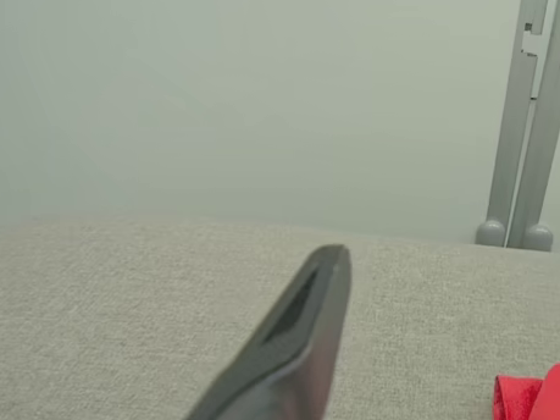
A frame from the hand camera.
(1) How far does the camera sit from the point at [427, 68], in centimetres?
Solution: It's roughly 72.1 centimetres from the lens.
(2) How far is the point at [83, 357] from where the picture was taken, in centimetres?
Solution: Close to 35.7 centimetres.
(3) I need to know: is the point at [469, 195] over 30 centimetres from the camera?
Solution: yes
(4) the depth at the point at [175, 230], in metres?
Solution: It's roughly 0.499 metres from the lens.
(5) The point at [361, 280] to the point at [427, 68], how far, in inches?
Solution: Roughly 15.6 inches in a straight line.
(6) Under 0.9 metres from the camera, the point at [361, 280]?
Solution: yes
